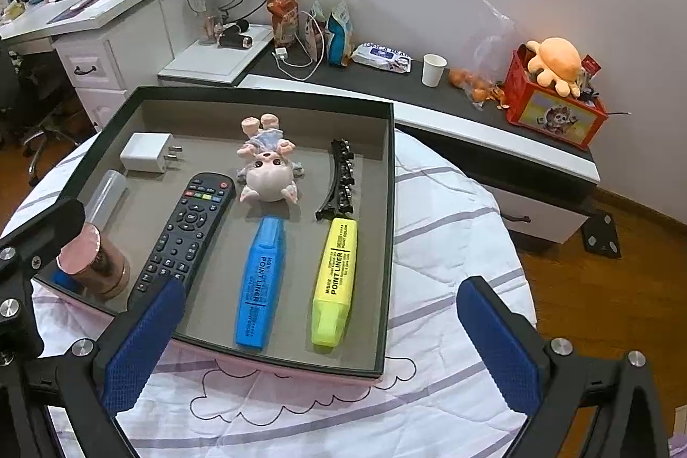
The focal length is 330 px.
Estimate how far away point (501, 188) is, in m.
0.875
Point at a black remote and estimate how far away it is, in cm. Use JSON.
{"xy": [188, 229], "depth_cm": 24.8}
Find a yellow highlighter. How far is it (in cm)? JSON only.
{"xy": [336, 279], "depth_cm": 22.6}
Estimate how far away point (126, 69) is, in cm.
80.9
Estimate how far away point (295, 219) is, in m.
0.276
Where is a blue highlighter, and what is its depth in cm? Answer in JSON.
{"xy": [261, 282], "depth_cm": 22.5}
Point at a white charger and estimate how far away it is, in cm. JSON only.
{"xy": [146, 153], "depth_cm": 29.2}
